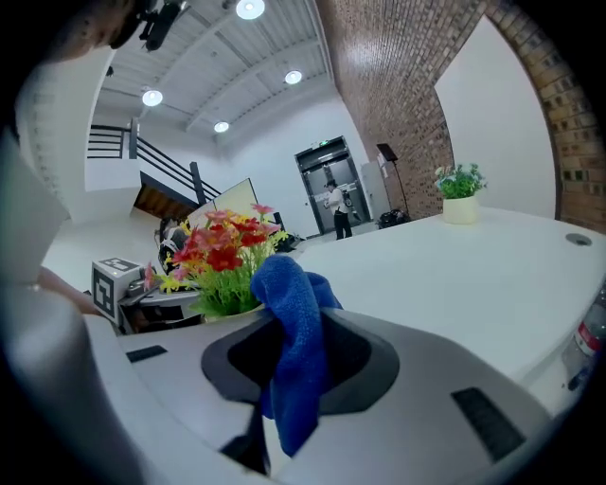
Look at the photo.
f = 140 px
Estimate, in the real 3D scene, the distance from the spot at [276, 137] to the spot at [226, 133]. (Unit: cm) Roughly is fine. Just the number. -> 254
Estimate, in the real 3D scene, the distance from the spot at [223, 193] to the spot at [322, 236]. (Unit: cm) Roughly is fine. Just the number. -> 362
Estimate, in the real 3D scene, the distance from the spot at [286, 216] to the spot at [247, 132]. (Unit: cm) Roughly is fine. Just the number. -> 392
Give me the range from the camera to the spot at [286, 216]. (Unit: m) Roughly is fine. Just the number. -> 5.41
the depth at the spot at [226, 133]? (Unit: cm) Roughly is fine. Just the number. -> 497
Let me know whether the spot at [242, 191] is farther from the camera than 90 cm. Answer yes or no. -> Yes
